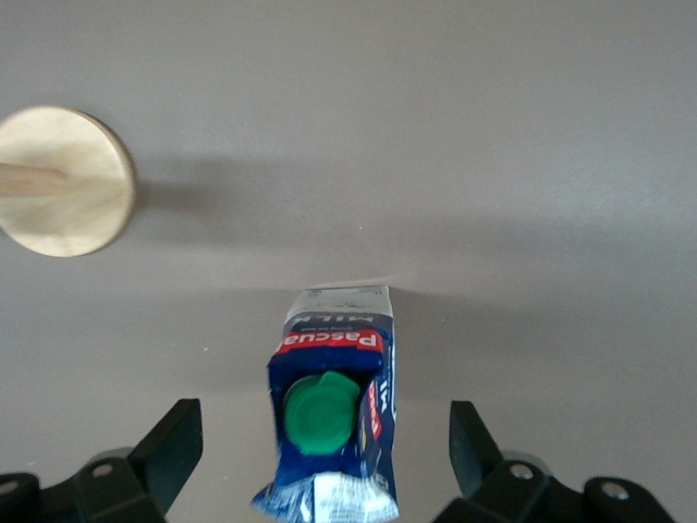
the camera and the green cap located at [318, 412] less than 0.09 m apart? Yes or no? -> no
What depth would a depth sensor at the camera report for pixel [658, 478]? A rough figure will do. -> 0.39 m
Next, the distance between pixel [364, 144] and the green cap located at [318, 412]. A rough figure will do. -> 0.24 m
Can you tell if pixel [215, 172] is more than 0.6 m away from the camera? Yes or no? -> no
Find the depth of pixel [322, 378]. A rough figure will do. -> 0.18 m
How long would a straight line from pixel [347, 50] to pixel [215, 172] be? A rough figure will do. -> 0.15 m
